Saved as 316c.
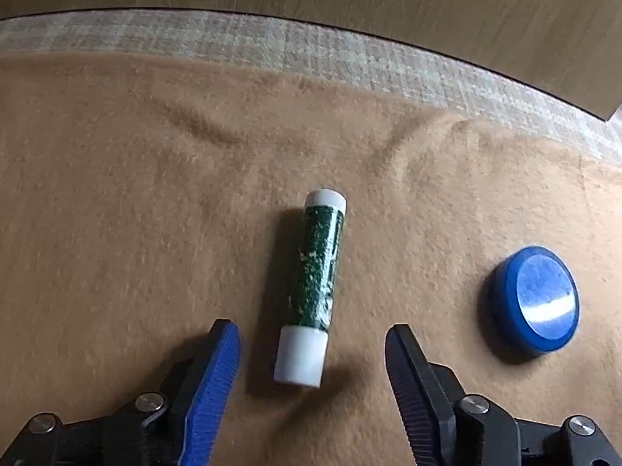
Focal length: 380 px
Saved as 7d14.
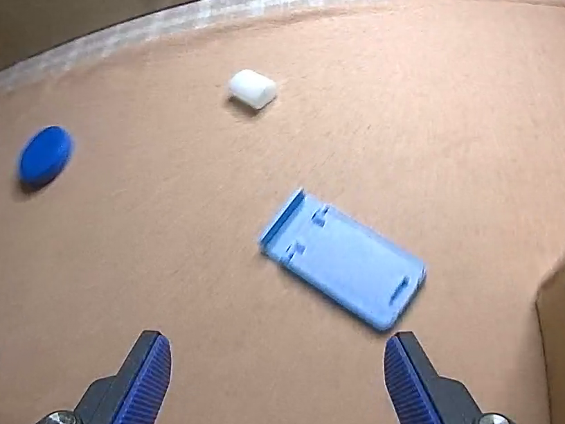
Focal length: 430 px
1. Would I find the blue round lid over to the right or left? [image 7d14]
left
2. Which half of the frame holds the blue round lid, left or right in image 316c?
right
